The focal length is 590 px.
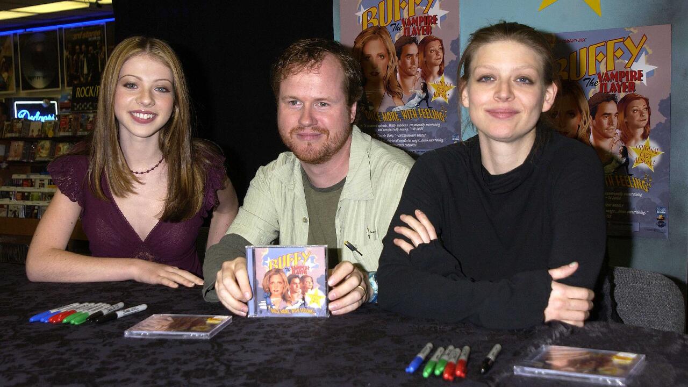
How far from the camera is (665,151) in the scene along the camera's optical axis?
240 centimetres

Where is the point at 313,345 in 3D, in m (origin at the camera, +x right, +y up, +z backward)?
(-0.06, -0.31, -1.18)

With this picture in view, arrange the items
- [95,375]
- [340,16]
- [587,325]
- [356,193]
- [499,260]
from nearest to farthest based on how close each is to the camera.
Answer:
1. [95,375]
2. [587,325]
3. [499,260]
4. [356,193]
5. [340,16]

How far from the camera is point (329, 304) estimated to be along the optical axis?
140 cm

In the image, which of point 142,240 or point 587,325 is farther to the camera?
point 142,240

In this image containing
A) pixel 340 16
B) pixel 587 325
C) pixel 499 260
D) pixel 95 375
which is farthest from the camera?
pixel 340 16

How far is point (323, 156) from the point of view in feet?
6.76

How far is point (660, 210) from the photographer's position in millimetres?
2426

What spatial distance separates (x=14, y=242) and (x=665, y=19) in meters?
2.78

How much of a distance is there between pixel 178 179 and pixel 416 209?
3.68 feet

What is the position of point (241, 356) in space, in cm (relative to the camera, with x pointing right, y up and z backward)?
(-20, -31, -112)

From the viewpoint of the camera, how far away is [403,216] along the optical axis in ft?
5.29

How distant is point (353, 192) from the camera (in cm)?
205

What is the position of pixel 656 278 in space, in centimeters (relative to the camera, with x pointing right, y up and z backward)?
(82, -22, -154)

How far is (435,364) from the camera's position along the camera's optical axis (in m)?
1.02

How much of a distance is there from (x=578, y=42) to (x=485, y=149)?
1064 mm

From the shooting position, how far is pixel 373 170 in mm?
2092

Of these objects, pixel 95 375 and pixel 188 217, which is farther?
pixel 188 217

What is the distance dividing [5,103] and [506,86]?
8.07 metres

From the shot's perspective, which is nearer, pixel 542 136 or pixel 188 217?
pixel 542 136

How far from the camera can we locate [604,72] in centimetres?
248

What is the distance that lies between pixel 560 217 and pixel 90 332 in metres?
1.17

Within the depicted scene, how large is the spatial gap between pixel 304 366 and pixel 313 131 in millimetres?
1114
